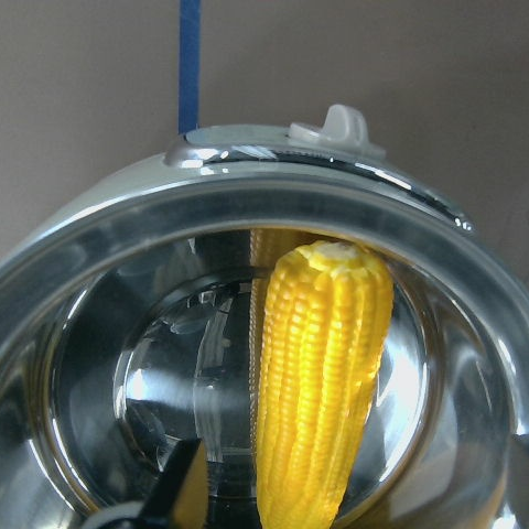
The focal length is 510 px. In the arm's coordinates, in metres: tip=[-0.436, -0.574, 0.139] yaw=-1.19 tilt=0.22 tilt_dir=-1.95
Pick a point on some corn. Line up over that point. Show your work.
Corn: pixel (330, 289)
Where the gripper would land: (326, 386)
Error right in the picture ≈ 0.000 m
Error up in the picture ≈ 0.041 m
Picture right, in the arm's axes = (cos(yaw), sin(yaw)) = (cos(-1.19), sin(-1.19)) = (0.372, -0.928)
Picture up, in the arm's axes = (-sin(yaw), cos(yaw)) = (0.928, 0.372)
Move = error right × picture right + error up × picture up = 0.000 × (0.372, -0.928) + 0.041 × (0.928, 0.372) = (0.038, 0.015) m
Goal = tip + move = (-0.436, -0.574) + (0.038, 0.015) = (-0.398, -0.559) m
Length of the move = √(0.038² + 0.015²) = 0.041 m
Lined up before moving (within 0.02 m)? 0.041 ≥ 0.02, so no
